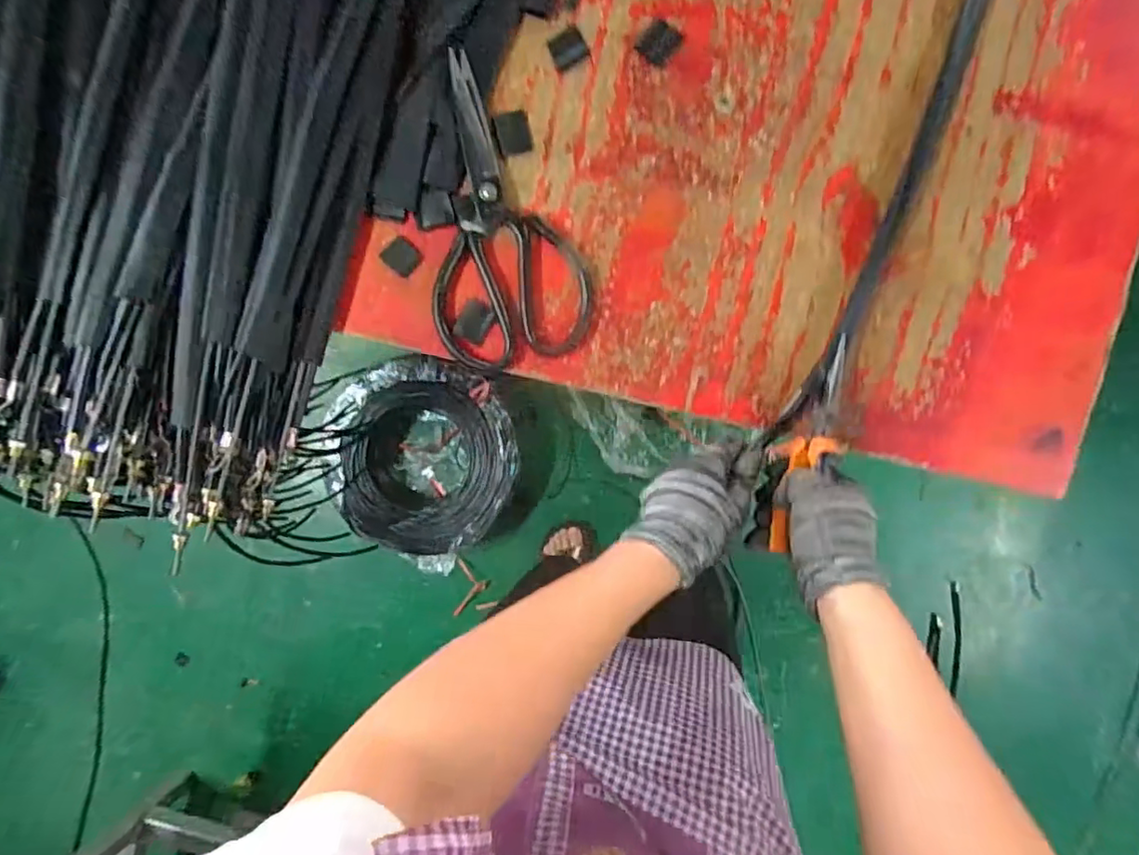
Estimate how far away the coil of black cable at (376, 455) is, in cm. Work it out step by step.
Edges: (421, 355), (421, 556)
Real span across the view ≈ 40.0 cm
Apparent span = 556 - 355 = 201 px
Focal length ≈ 590 px
Depth = focal length * real span / apparent span = 590 * 40.0 / 201 = 117.4 cm
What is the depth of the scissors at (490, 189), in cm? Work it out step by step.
Edges: (465, 53), (446, 351)
Real span across the view ≈ 22.3 cm
Apparent span = sqrt((465 - 446)^2 + (351 - 53)^2) = 299 px
Depth = focal length * real span / apparent span = 590 * 22.3 / 299 = 44.0 cm
